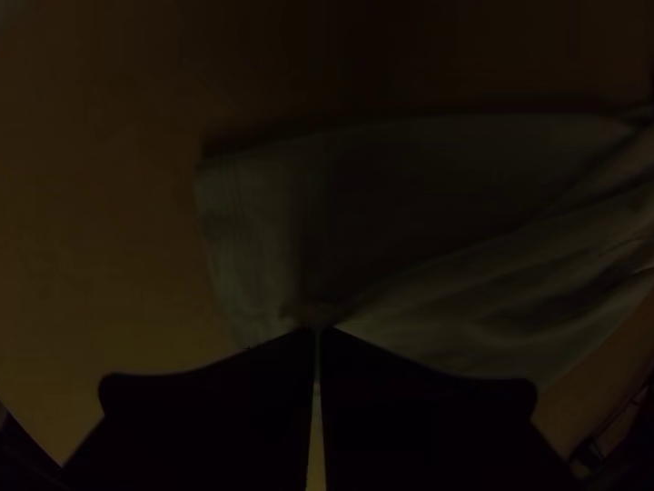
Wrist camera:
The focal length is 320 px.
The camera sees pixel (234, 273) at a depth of 13.4 cm.
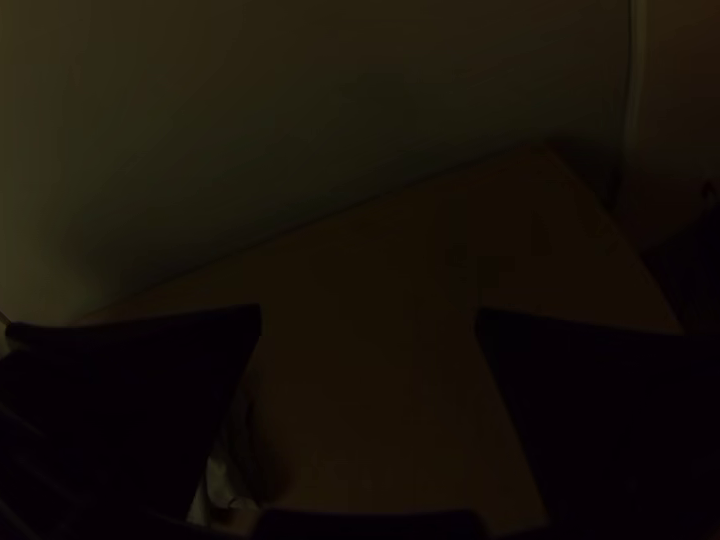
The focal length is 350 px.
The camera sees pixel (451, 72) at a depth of 39.5 cm.
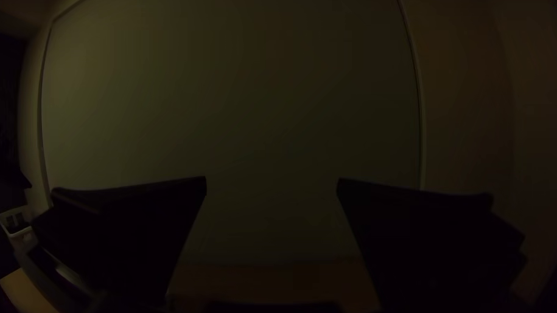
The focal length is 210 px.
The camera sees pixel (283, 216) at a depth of 63.1 cm.
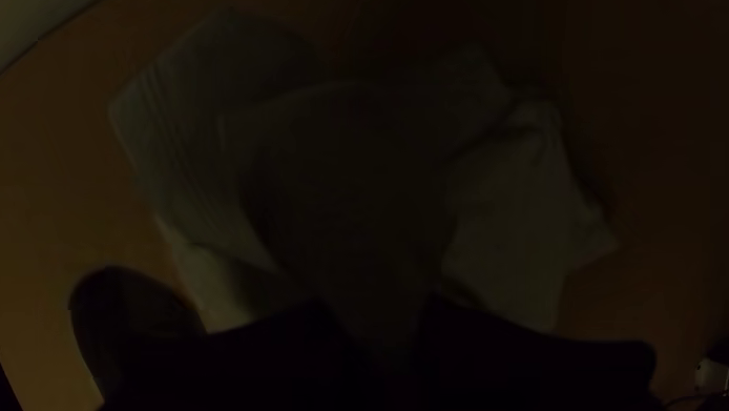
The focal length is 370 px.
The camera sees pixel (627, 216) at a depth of 30.3 cm.
